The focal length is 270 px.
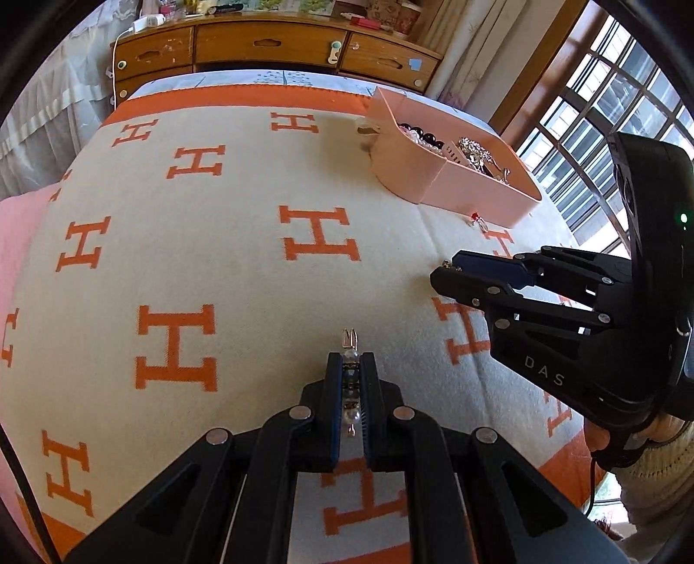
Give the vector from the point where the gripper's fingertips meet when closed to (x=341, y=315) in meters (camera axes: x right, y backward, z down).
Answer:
(-0.002, -0.012, -0.024)

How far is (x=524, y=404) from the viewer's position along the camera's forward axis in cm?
14.5

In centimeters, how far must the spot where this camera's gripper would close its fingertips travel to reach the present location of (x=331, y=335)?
1.7

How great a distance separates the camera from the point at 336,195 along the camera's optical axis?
184mm

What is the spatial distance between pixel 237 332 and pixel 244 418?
0.042m

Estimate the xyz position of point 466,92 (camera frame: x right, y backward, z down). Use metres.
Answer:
(0.447, -0.701, -0.746)

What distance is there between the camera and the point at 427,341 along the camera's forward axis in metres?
0.148

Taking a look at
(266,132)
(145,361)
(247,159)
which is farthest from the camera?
(266,132)

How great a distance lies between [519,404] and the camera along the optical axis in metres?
0.145

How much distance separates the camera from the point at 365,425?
0.079m

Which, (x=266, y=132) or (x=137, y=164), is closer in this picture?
(x=137, y=164)

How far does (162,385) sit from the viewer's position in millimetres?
100

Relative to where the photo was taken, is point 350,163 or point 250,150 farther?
point 350,163

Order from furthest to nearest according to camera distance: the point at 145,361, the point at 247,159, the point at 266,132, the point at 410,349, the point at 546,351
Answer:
the point at 266,132, the point at 247,159, the point at 410,349, the point at 145,361, the point at 546,351

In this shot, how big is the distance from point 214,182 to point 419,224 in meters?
0.155

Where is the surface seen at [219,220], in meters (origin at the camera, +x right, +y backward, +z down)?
(-0.079, -0.149, -0.046)

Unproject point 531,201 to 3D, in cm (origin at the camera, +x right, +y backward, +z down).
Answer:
(17.3, -19.5, -8.7)

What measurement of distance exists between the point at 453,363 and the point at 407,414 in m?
0.082

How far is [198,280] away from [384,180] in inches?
6.19

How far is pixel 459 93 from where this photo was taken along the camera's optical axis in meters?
0.715

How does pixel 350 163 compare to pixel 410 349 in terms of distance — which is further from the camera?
pixel 350 163

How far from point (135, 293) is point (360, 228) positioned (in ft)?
0.480

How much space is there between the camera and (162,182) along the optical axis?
15.1 centimetres

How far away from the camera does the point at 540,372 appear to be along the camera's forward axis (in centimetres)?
7.9

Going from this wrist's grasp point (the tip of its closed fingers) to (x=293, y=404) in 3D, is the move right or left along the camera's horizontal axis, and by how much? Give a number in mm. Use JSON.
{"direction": "left", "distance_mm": 24}

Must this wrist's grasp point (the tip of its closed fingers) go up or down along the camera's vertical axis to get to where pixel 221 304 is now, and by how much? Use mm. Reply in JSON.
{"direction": "up", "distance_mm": 30}

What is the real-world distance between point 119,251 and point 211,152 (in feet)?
0.361
